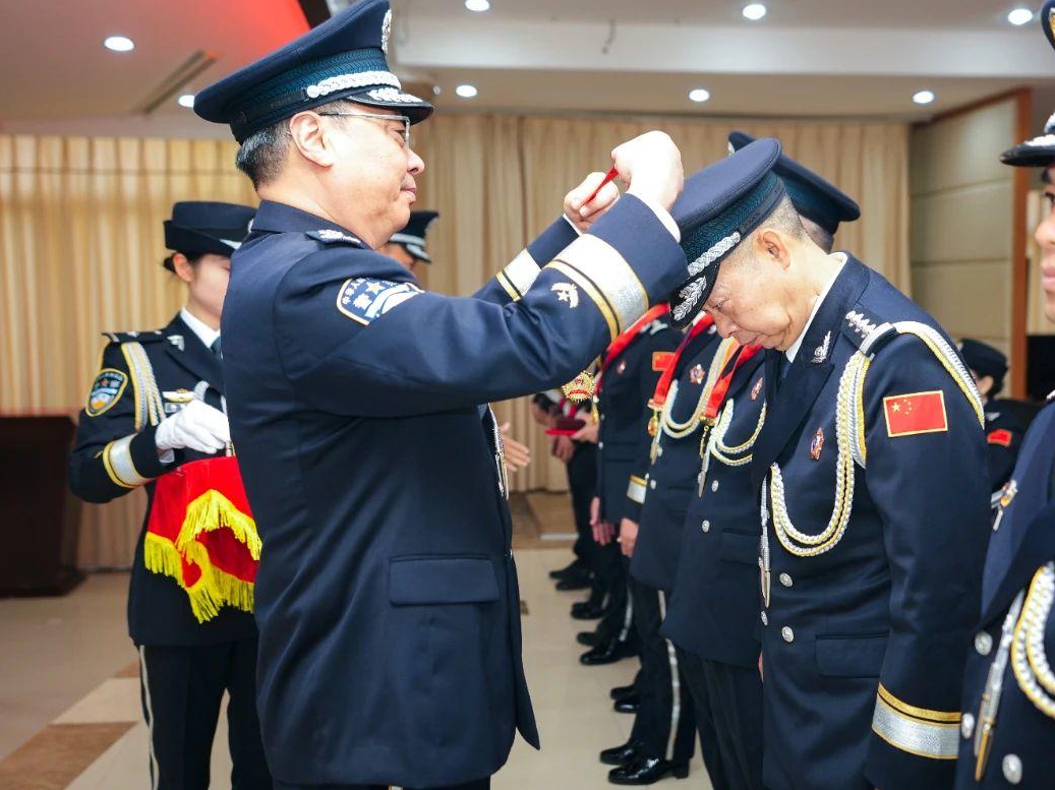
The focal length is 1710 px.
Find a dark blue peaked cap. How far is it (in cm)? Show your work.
Pixel: (722, 217)
Edge pixels: (672, 321), (762, 140)
Size in pixels = sqrt((762 - 672)^2 + (321 - 140)^2) = 202 px
Real size ≈ 28.1 cm
Depth = focal length * real size / size in pixels = 1710 * 28.1 / 202 = 237.9 cm
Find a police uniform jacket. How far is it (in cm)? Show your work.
Pixel: (400, 484)
Edge pixels: (353, 781), (431, 296)
Size in pixels = sqrt((431 - 353)^2 + (781 - 296)^2) = 491 px
Real size ≈ 62.3 cm
Depth = focal length * real size / size in pixels = 1710 * 62.3 / 491 = 217.0 cm
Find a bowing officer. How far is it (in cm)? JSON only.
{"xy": [846, 515], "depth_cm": 231.8}
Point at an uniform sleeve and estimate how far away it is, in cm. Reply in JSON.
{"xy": [923, 563], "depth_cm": 219.5}
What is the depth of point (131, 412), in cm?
325.2
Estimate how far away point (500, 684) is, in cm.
224.2
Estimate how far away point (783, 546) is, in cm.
239.9
